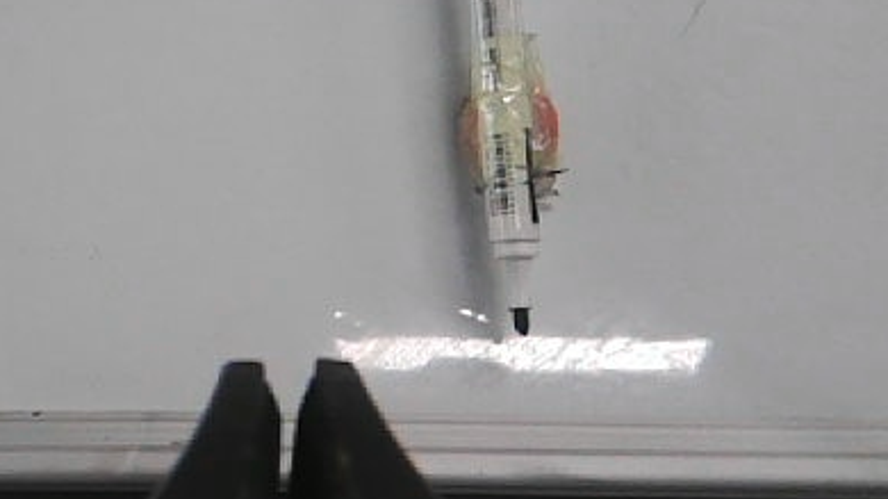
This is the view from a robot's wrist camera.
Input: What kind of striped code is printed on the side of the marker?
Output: Barcode
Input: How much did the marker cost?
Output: The photo can't tell me what the marker cost.
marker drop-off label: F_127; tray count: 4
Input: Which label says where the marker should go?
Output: F_127
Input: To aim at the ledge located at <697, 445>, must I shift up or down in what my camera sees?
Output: Down
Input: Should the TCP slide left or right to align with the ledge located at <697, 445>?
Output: Right
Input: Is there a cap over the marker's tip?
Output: No, the tip is exposed.
